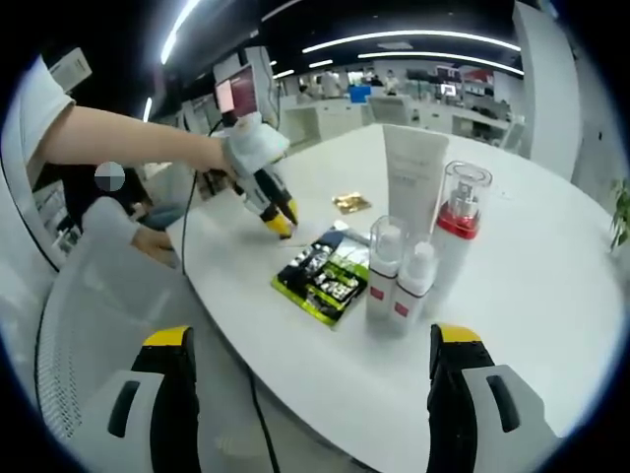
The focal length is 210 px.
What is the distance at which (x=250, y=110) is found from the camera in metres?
0.591

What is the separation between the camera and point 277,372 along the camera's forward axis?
0.618ft

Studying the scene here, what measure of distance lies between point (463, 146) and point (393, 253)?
33.44 inches

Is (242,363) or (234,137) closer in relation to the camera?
(242,363)

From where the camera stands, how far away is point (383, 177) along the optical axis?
1.598 feet

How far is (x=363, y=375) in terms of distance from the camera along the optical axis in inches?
6.77

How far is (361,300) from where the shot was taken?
9.60 inches

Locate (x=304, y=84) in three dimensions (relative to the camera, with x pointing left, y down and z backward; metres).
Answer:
(0.170, -3.644, -3.999)

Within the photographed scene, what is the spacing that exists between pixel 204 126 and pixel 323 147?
4375 millimetres

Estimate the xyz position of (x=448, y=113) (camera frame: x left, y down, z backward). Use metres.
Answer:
(-1.444, -1.305, -1.564)

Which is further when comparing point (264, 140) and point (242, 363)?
point (264, 140)

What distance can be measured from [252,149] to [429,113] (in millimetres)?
2361

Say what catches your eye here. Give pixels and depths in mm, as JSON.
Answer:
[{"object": "red collar", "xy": [455, 226], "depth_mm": 135}, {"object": "tall white tube", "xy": [411, 182], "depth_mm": 161}]

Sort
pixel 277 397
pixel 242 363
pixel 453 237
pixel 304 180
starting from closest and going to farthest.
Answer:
pixel 453 237 < pixel 277 397 < pixel 242 363 < pixel 304 180

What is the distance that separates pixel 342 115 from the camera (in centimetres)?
239.1

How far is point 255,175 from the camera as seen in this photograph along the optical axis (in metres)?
0.323

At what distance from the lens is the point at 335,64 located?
356.4cm

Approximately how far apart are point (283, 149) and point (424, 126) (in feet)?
7.635
